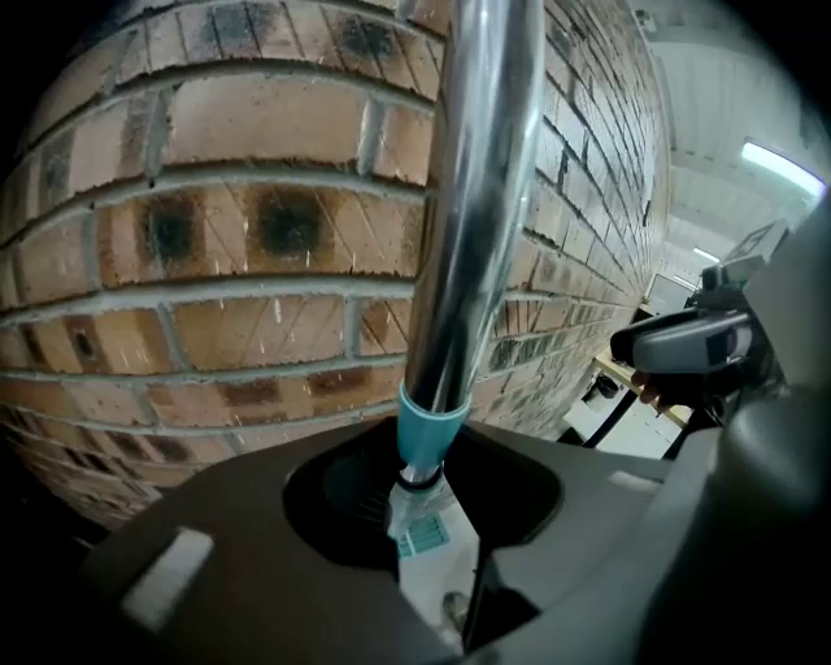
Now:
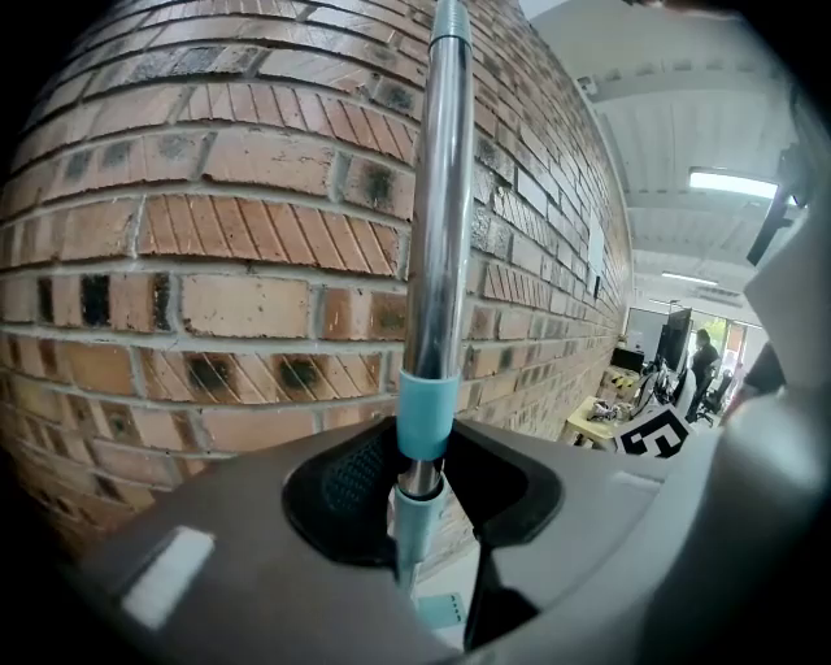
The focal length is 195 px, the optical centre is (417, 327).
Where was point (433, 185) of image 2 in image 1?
moved
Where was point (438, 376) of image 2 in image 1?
moved
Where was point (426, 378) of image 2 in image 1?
moved
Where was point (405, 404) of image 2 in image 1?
moved
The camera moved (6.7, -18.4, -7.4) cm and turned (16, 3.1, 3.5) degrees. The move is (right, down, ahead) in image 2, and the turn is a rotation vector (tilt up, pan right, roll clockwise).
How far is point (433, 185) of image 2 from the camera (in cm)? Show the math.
In image 1: it moved, so can't triangulate
Depth by eye ~ 6.0 cm
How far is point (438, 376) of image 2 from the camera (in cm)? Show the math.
In image 1: it moved, so can't triangulate
Depth by eye ~ 7.3 cm
